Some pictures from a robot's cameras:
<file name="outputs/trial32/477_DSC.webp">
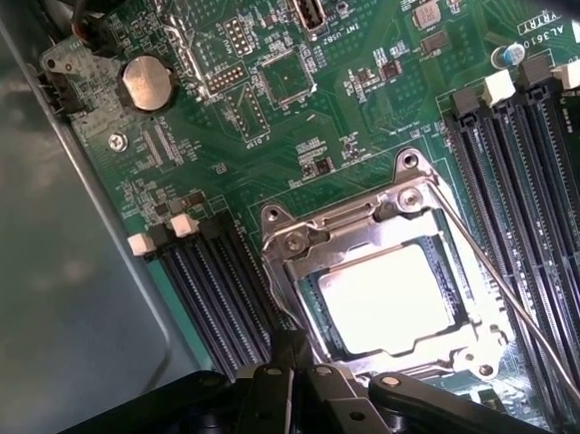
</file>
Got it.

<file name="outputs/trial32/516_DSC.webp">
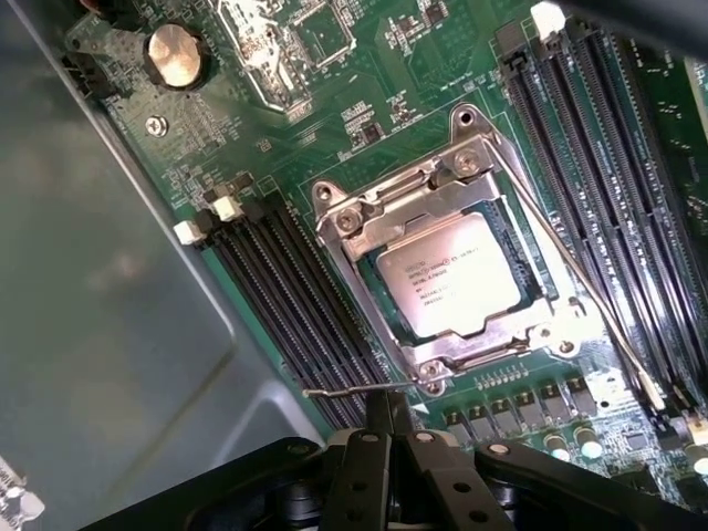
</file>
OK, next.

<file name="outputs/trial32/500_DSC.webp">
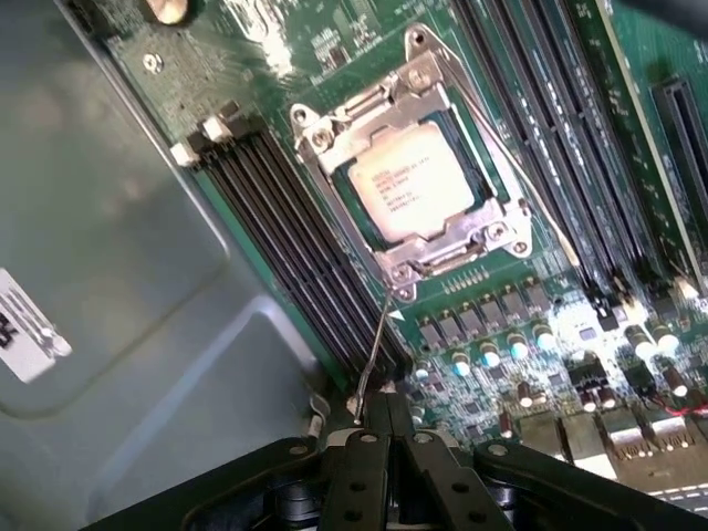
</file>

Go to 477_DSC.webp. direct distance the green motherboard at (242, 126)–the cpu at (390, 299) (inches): 4
